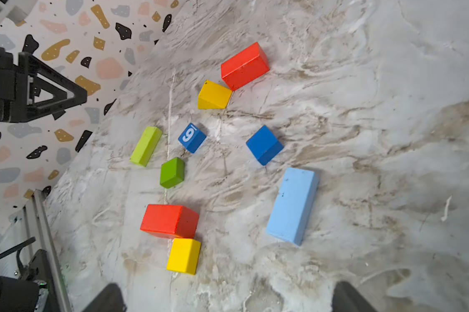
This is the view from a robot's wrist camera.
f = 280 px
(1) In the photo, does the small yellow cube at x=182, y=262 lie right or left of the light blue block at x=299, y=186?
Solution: left
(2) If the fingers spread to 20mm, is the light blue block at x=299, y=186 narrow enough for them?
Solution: no
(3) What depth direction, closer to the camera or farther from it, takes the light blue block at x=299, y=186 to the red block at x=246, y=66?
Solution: farther
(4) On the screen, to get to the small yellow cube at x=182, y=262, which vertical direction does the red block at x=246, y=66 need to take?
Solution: down
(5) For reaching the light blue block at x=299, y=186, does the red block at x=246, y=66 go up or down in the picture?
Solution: down
